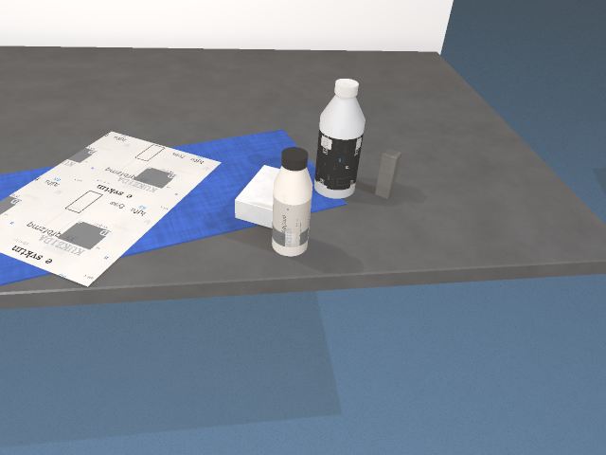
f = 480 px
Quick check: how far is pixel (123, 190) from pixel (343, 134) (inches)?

About 12.6 inches.

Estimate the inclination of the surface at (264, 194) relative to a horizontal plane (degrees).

About 0 degrees.

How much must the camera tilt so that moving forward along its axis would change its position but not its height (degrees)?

About 39 degrees.

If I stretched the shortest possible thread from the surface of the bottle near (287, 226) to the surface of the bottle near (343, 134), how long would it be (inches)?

About 3.7 inches.

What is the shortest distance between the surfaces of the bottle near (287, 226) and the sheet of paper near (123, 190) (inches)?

About 5.9 inches.

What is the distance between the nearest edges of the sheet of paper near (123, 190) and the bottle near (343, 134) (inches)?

About 6.0 inches.

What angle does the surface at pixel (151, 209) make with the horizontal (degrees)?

About 0 degrees.

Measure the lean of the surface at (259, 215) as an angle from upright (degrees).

About 0 degrees.

